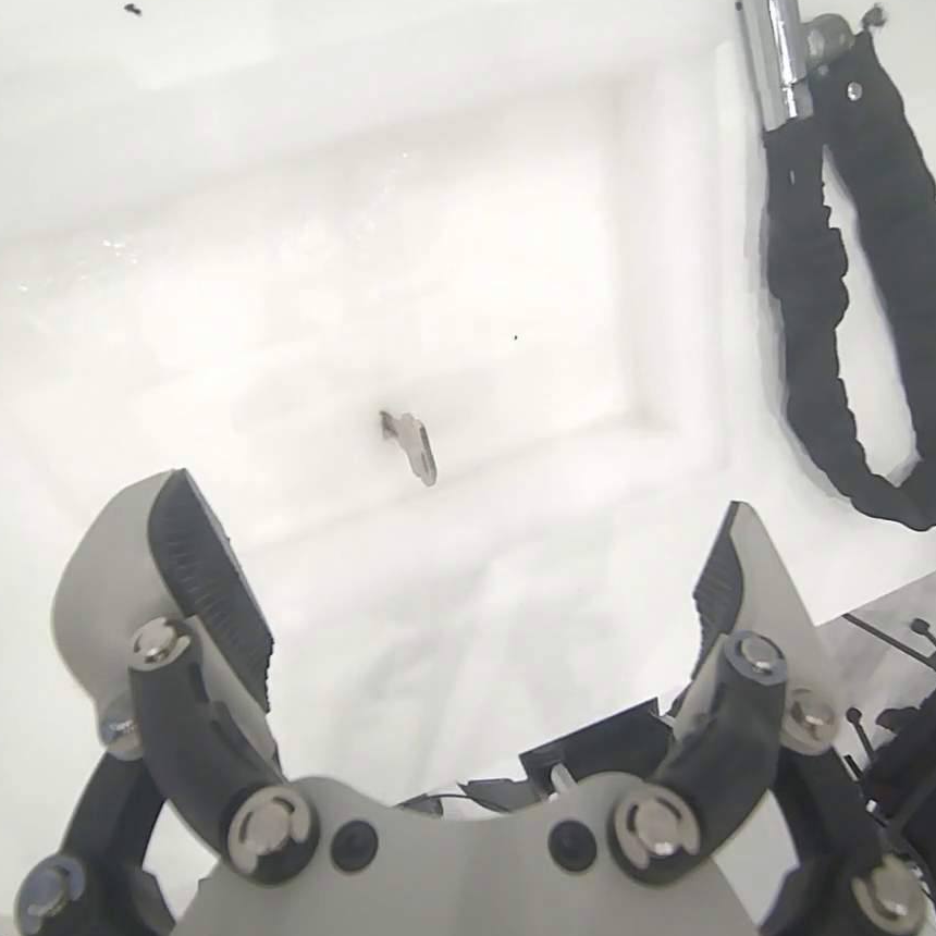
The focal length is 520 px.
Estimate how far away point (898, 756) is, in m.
1.51
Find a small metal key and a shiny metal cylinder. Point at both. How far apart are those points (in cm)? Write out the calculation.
Small metal key: at (414, 443), depth ~ 19.4 cm
Shiny metal cylinder: at (779, 54), depth ~ 17.7 cm
Difference in the image plane ~ 19.3 cm
Depth difference = 19.4 - 17.7 = 1.7 cm
Straight-line distance = sqrt(difference in the image plane**2 + depth difference**2) = sqrt(19.3**2 + 1.7**2) = 19.4 cm
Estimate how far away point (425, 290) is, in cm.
18.0
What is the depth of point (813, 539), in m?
0.31
